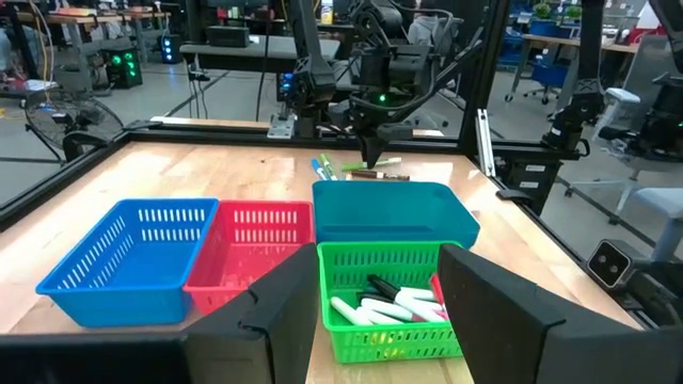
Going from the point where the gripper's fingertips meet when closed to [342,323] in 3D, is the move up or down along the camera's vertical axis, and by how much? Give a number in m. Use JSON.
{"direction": "down", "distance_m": 0.105}

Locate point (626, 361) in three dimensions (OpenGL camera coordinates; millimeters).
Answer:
(35, -21, -43)

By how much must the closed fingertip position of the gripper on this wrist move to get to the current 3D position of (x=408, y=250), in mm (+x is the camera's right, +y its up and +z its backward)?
(58, -39, -258)

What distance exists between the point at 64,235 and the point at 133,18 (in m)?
5.062

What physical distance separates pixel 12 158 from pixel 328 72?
2943mm

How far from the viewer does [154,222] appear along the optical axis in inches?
16.13

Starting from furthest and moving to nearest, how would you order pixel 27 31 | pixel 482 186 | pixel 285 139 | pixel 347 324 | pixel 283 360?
pixel 27 31, pixel 285 139, pixel 482 186, pixel 347 324, pixel 283 360

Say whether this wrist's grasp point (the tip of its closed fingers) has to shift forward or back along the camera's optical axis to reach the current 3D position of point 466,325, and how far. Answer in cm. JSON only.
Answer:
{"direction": "back", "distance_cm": 2.3}

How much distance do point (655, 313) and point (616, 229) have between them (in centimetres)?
220.3

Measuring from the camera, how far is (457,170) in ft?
2.310

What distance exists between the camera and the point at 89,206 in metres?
0.486

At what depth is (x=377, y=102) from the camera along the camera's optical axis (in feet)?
1.888

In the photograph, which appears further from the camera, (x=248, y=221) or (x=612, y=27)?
(x=612, y=27)

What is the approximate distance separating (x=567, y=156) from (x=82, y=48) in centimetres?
461.6

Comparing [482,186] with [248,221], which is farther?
[482,186]

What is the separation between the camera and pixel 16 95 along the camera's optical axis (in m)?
3.439

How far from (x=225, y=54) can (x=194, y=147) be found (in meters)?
0.472

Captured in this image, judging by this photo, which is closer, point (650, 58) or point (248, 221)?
point (248, 221)

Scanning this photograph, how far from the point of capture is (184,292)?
29.7 cm

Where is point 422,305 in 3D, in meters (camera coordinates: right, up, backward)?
(0.077, -0.109, -0.339)

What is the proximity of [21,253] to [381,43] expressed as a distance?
1.818 ft

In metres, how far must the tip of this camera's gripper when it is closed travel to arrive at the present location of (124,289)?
0.262

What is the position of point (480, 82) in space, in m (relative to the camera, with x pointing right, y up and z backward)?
(0.279, 0.230, -0.703)

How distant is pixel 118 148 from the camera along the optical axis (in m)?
0.669

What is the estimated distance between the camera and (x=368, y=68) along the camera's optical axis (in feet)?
1.867

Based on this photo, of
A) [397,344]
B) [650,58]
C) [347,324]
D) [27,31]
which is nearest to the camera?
[397,344]

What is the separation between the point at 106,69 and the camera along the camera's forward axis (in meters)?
3.853
